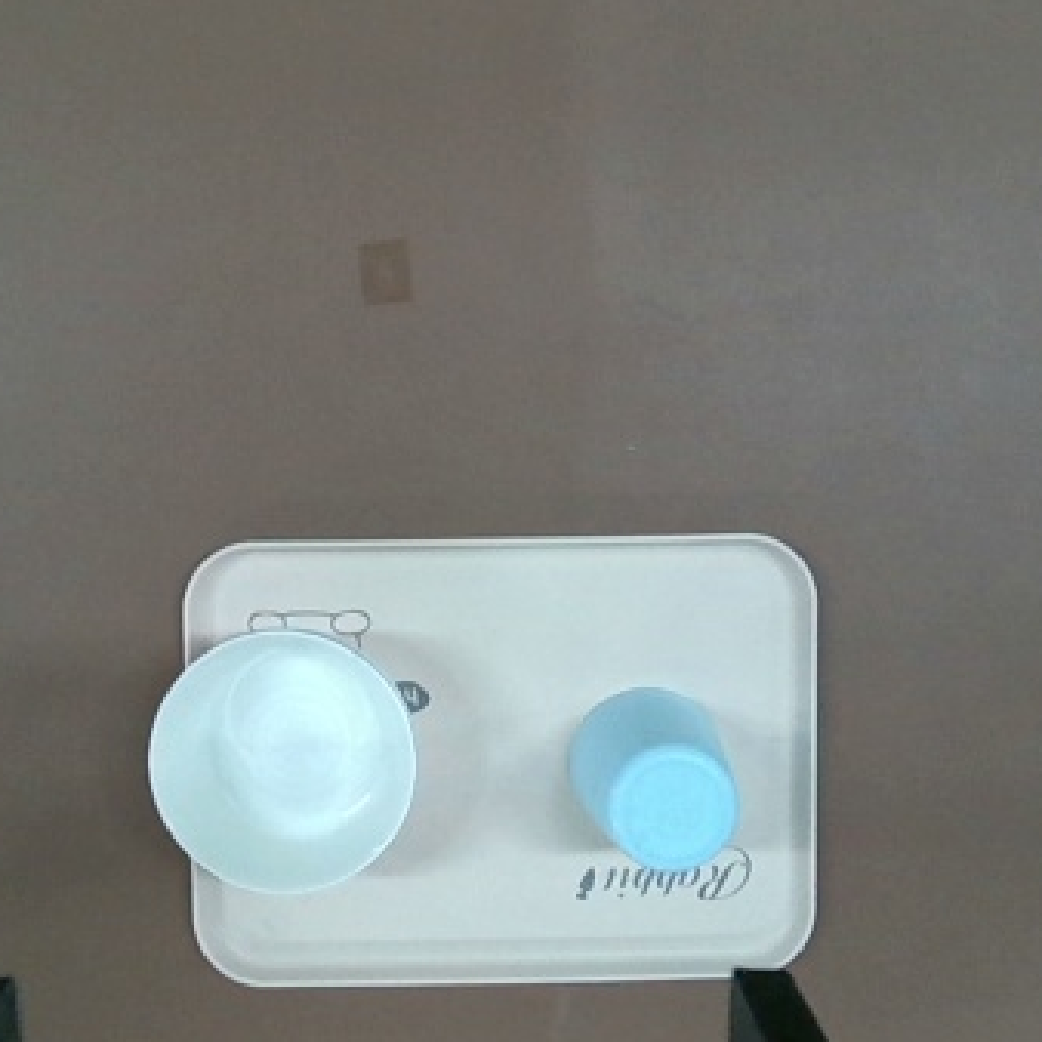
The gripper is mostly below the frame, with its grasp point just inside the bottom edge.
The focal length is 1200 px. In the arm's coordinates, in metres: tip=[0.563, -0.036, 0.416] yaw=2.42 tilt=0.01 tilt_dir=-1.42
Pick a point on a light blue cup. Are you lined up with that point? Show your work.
Light blue cup: at (648, 763)
Spot straight below the gripper: (447, 603)
Offset right in the picture ≈ 0.086 m
Offset up in the picture ≈ -0.058 m
Picture right, in the arm's axes = (cos(yaw), sin(yaw)) = (cos(2.42), sin(2.42)) = (-0.751, 0.661)
Picture up, in the arm's axes = (-sin(yaw), cos(yaw)) = (-0.661, -0.751)
Move = offset right · picture right + offset up · picture up = 0.086 · (-0.751, 0.661) + (-0.058) · (-0.661, -0.751) = (-0.026, 0.100) m
Target = tip + move = (0.563, -0.036) + (-0.026, 0.100) = (0.537, 0.064) m
Length of the move = √((-0.026)² + 0.100²) = 0.103 m
Lined up (within 0.02 m)? 0.103 ≥ 0.02, so no
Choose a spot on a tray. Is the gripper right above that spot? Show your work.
Tray: at (497, 636)
Spot straight below the gripper: (447, 603)
Offset right in the picture ≈ 0.024 m
Offset up in the picture ≈ -0.016 m
Picture right, in the arm's axes = (cos(yaw), sin(yaw)) = (cos(2.42), sin(2.42)) = (-0.751, 0.661)
Picture up, in the arm's axes = (-sin(yaw), cos(yaw)) = (-0.661, -0.751)
Move = offset right · picture right + offset up · picture up = 0.024 · (-0.751, 0.661) + (-0.016) · (-0.661, -0.751) = (-0.007, 0.028) m
Target = tip + move = (0.563, -0.036) + (-0.007, 0.028) = (0.556, -0.008) m
Length of the move = √((-0.007)² + 0.028²) = 0.029 m
Lined up (within 0.02 m)? 0.029 ≥ 0.02, so no
